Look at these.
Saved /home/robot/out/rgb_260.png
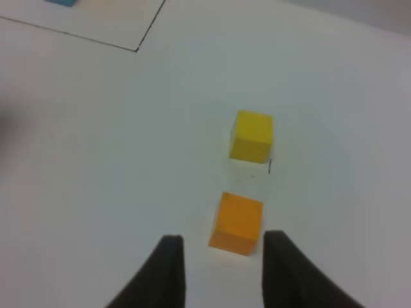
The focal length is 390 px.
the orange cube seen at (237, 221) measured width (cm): 4.1
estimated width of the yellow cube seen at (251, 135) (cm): 4.4
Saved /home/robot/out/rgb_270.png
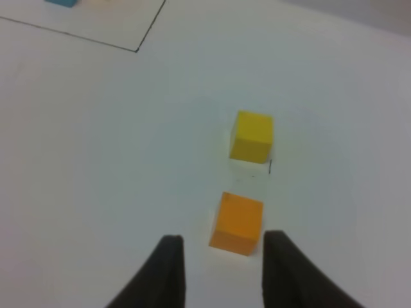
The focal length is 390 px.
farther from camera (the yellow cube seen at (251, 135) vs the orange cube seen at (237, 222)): yellow cube
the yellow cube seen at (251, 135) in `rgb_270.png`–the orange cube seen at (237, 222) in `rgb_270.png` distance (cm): 10.6
